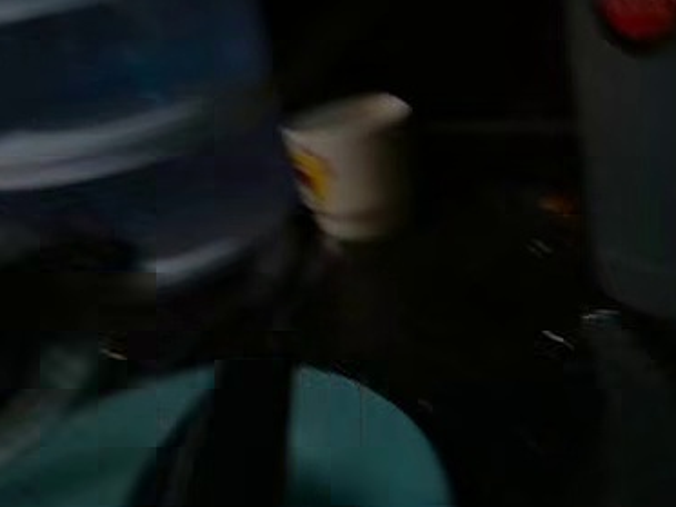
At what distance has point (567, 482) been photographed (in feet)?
0.92

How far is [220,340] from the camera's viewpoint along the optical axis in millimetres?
431

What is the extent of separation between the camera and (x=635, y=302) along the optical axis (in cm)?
36.6

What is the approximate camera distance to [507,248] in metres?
0.46

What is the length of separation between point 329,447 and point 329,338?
0.12 m

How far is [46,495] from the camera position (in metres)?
0.32

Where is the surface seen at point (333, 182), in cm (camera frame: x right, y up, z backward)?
(-0.3, 4.9, -49.5)

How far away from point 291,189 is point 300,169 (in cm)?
5.7

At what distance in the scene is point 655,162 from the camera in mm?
326

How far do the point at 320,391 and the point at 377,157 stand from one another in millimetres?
209

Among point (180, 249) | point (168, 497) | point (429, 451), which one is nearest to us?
point (168, 497)

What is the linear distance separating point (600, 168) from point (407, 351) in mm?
135

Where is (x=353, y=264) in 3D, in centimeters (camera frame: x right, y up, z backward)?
(1.0, -0.6, -48.4)

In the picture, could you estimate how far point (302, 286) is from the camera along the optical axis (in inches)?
18.61

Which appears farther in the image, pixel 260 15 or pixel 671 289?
pixel 260 15

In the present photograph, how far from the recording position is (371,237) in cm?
51.0

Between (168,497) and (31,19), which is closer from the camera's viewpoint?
(168,497)

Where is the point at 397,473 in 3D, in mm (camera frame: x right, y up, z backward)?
(22, -80, -269)

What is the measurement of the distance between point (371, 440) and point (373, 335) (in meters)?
0.12

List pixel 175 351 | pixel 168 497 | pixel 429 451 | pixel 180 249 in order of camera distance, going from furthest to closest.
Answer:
pixel 180 249 > pixel 175 351 > pixel 429 451 > pixel 168 497

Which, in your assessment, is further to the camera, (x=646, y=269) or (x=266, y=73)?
(x=266, y=73)

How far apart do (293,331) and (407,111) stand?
0.584 feet

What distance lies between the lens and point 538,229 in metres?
0.47
